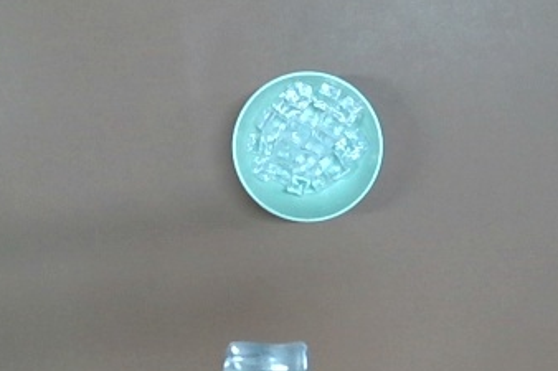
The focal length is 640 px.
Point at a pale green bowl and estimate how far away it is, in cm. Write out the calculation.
Pixel: (322, 206)
Edge pixels: (307, 71), (307, 221)
Size in pixels = 221 - 71 = 150 px
Physical size ~ 13.7 cm
Distance from the camera = focal length * physical size / size in pixels = 640 * 13.7 / 150 = 58.5 cm
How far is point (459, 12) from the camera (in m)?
0.601
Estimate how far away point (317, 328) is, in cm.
65.7
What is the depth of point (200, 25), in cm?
60.5
